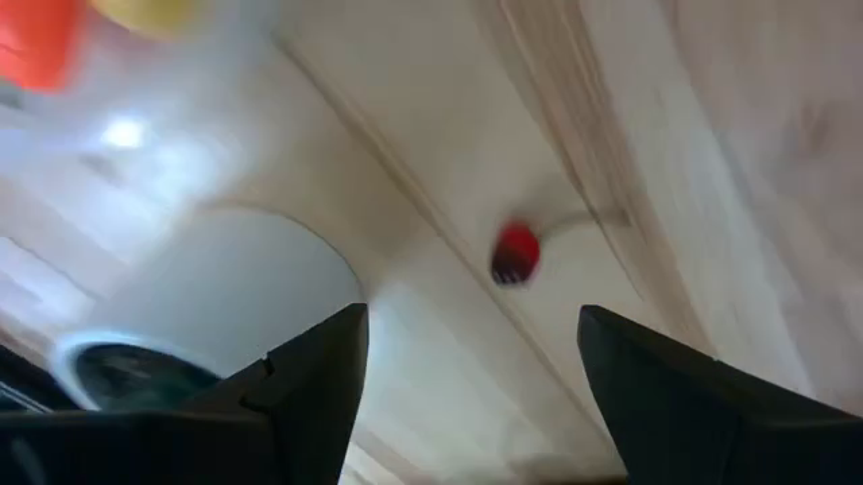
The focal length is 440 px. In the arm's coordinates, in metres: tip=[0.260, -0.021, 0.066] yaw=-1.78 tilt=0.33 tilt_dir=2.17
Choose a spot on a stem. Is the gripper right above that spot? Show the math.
Stem: at (515, 252)
Where the gripper would land: (507, 182)
Gap right in the picture ≈ 0.007 m
Gap up in the picture ≈ -0.026 m
Picture right, in the arm's axes = (cos(yaw), sin(yaw)) = (cos(-1.78), sin(-1.78)) = (-0.208, -0.978)
Picture up, in the arm's axes = (-sin(yaw), cos(yaw)) = (0.978, -0.208)
Move = gap right × picture right + gap up × picture up = 0.007 × (-0.208, -0.978) + (-0.026) × (0.978, -0.208) = (-0.027, -0.001) m
New position = tip + move = (0.260, -0.021) + (-0.027, -0.001) = (0.233, -0.022) m
Length of the move = √((-0.027)² + (-0.001)²) = 0.027 m
Lined up (within 0.02 m)? 0.027 ≥ 0.02, so no
